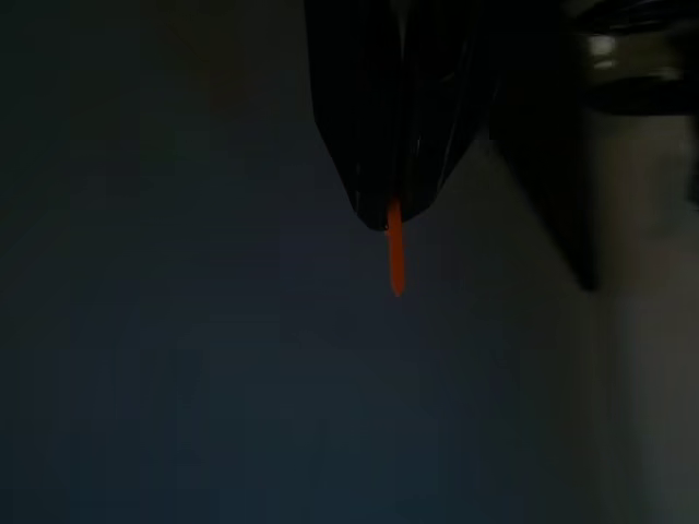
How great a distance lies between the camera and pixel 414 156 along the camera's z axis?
3.04 inches
